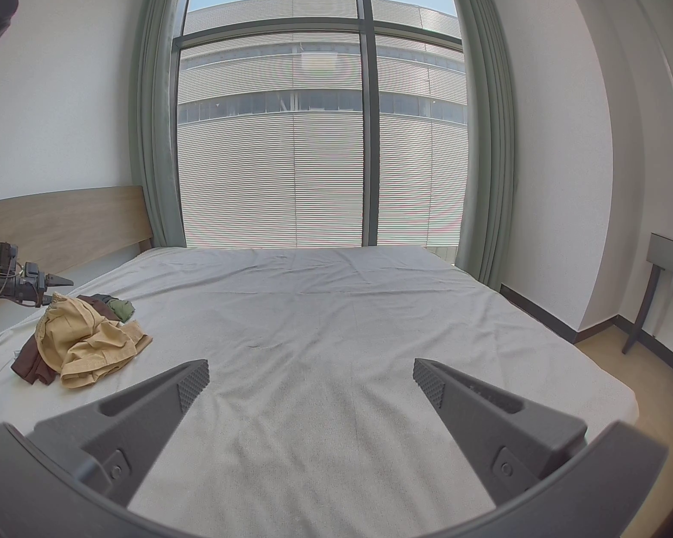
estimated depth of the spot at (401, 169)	140.7 centimetres
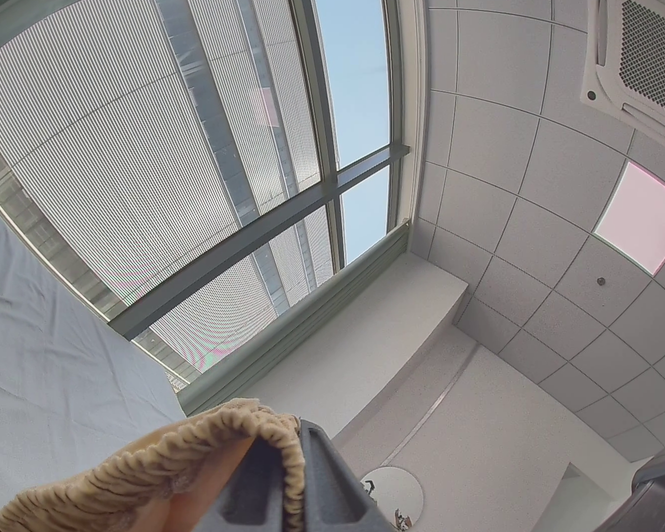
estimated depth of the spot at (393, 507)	178.8 centimetres
